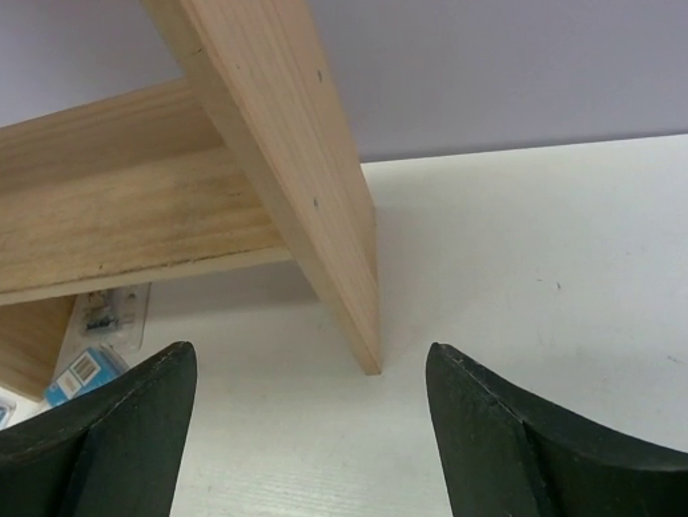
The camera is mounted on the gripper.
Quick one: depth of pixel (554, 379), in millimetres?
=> 446 millimetres
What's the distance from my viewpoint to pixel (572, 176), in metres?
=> 0.551 metres
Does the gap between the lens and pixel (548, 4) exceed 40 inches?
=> no
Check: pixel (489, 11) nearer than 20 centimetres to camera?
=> no
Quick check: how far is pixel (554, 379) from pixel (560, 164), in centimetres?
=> 23.6 centimetres
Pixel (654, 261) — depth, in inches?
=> 18.9 inches
